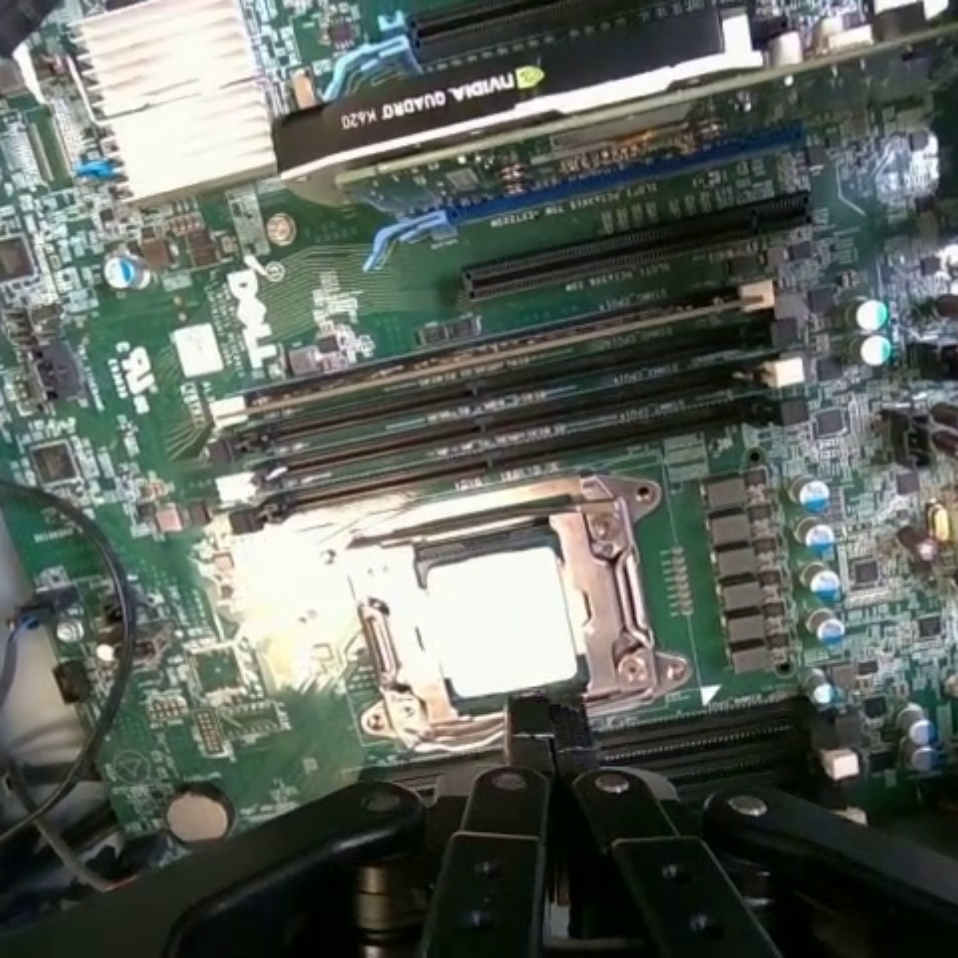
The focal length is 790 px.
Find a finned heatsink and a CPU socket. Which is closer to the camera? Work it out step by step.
Finned heatsink: at (172, 80), depth ≈ 19.7 cm
CPU socket: at (491, 593), depth ≈ 22.7 cm
Depths: 19.7 < 22.7
Answer: finned heatsink
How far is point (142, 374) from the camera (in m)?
0.225
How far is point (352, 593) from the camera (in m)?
0.237
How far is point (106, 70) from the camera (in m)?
0.197
